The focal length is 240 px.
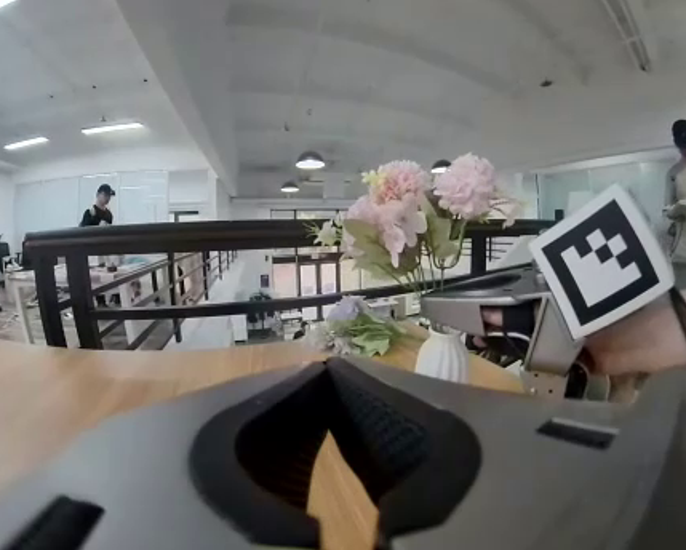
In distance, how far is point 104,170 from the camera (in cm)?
318.0

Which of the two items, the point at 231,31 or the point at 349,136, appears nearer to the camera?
the point at 231,31

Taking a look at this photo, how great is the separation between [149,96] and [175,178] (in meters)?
1.70

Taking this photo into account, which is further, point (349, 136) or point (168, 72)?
point (349, 136)

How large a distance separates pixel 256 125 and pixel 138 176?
2702mm

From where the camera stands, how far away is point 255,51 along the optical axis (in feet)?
7.50

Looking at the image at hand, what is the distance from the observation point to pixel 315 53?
2503 millimetres

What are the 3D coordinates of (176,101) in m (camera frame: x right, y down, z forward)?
(-1.366, -1.424, 1.411)

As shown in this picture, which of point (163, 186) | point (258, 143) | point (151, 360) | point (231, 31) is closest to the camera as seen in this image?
point (151, 360)

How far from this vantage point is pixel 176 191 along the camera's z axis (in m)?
4.07

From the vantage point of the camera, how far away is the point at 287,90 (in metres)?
3.27

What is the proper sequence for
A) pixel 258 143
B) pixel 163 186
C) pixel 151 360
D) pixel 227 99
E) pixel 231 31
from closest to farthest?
pixel 151 360
pixel 231 31
pixel 227 99
pixel 163 186
pixel 258 143

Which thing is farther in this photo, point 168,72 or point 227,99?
point 227,99

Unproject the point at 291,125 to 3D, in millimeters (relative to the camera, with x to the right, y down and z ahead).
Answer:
(-1062, -3223, 4512)

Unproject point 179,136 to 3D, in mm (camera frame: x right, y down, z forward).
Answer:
(-3253, -2737, 3699)

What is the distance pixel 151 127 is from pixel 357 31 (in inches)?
166.43

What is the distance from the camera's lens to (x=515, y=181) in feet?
15.37

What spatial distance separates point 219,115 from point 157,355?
360.5 cm

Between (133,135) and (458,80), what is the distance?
6245 millimetres

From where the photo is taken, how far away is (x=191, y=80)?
51.54 inches

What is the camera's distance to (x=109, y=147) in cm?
312.5

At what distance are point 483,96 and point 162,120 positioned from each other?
6386 mm

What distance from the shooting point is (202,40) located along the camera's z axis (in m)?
1.29
